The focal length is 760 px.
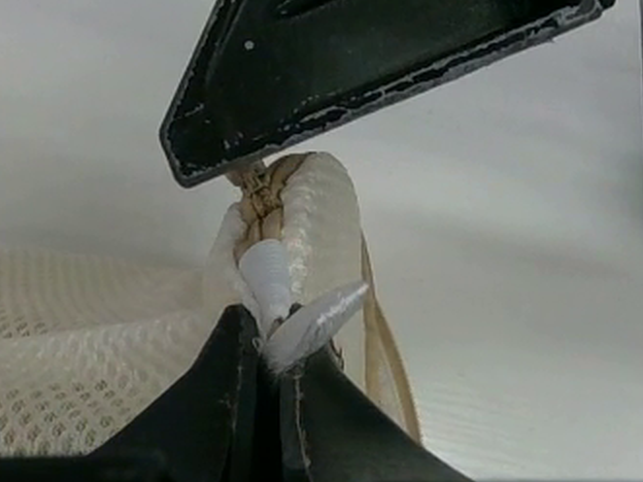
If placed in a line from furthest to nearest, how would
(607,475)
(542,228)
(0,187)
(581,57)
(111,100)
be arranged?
(581,57) → (542,228) → (111,100) → (0,187) → (607,475)

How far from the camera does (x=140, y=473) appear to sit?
35 millimetres

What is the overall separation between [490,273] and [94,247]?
19.7 centimetres

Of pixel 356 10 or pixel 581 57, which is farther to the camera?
pixel 581 57

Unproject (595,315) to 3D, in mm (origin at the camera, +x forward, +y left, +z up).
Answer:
(399, -139, -38)

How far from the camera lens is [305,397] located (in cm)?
9.7

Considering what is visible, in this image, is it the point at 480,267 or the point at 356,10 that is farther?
the point at 480,267

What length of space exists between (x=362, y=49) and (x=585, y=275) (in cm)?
30.3

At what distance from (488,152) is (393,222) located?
3.11 inches

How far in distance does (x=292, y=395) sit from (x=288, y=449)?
18mm

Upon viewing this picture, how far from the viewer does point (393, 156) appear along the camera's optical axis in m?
0.41

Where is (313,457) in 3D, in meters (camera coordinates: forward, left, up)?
(0.078, 0.001, -0.022)

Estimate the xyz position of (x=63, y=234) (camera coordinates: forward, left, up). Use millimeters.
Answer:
(341, 119, 3)

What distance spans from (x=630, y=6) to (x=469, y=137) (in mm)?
183

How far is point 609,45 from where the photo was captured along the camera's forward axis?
19.62 inches

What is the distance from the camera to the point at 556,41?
48.9cm

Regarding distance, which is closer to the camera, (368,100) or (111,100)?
(368,100)

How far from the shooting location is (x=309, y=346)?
0.12 metres

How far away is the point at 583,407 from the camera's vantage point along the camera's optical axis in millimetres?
374

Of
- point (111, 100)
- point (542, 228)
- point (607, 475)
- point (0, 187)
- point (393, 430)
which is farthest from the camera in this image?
point (542, 228)

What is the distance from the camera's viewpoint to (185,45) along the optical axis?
0.41 m

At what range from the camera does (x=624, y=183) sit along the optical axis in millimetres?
447

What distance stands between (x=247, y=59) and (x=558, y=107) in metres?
0.36
